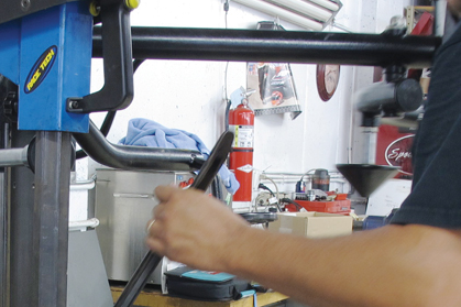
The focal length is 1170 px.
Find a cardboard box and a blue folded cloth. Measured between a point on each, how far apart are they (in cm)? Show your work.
Cardboard box: at (313, 225), depth ≈ 366.9 cm
Blue folded cloth: at (172, 141), depth ≈ 317.6 cm
Gap in the image plane ≈ 50.7 cm
Depth gap = 366.9 − 317.6 = 49.3 cm
Distance = √(gap in the image plane² + depth gap²) = √(50.7² + 49.3²) = 70.7 cm
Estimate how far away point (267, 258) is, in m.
1.450
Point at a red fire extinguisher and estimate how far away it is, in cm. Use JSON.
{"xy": [242, 151], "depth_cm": 394.9}
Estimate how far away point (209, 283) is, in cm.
303.7
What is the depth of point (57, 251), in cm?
152.3
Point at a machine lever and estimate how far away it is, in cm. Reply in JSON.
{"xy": [146, 266], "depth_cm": 171.7}
